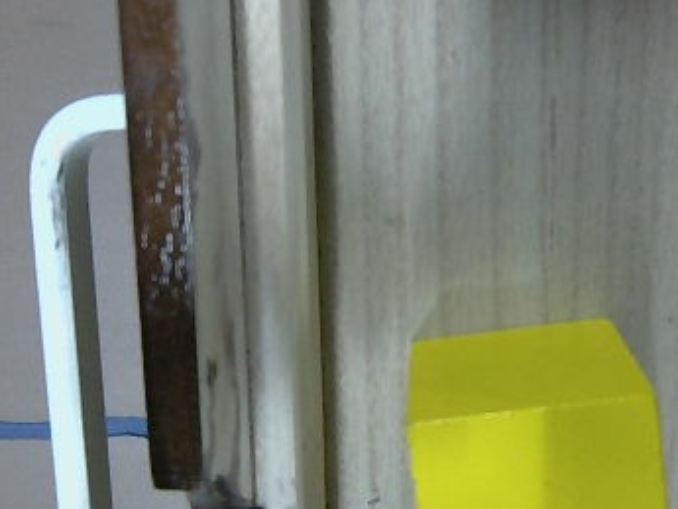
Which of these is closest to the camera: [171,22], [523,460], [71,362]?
[171,22]

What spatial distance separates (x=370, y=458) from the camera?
0.763ft

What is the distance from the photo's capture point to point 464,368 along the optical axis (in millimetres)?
200

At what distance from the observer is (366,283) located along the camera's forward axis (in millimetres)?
221

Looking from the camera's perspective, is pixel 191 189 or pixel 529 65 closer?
pixel 191 189

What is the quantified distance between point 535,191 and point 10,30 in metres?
0.218

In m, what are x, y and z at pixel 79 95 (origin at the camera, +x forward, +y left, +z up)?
(0.344, 0.094, 0.059)

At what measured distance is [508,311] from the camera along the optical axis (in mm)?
220

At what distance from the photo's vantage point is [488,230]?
21.5 centimetres

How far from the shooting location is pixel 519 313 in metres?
0.220

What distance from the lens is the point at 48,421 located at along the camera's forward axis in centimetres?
37.7

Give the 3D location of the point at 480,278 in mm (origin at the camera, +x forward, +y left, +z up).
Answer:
(218, -34, -6)

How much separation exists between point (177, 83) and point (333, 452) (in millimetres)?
118

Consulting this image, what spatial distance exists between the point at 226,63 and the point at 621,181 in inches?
3.89

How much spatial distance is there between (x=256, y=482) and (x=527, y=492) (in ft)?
0.181

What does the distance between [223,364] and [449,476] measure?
0.049 meters

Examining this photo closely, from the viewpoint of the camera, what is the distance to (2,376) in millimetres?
373

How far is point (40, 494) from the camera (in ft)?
1.262

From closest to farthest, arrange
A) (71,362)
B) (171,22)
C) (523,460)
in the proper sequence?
(171,22) < (523,460) < (71,362)

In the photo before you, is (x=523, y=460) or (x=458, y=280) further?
(x=458, y=280)

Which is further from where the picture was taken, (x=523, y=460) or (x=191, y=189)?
(x=523, y=460)

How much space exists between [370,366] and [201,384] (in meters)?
0.074

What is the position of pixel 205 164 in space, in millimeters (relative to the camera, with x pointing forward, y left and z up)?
(157, 22, 15)
